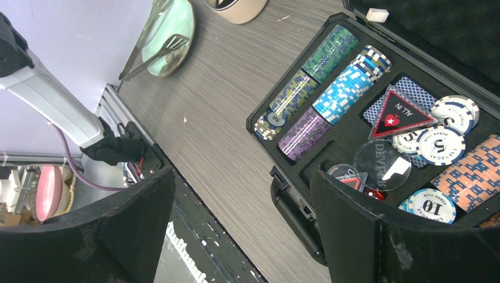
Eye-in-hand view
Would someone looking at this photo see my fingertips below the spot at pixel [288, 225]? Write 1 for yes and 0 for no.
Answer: 0
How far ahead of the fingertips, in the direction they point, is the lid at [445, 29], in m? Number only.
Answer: 0.171
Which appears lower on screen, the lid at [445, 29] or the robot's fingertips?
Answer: the robot's fingertips
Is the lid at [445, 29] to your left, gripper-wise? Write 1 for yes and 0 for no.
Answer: 0
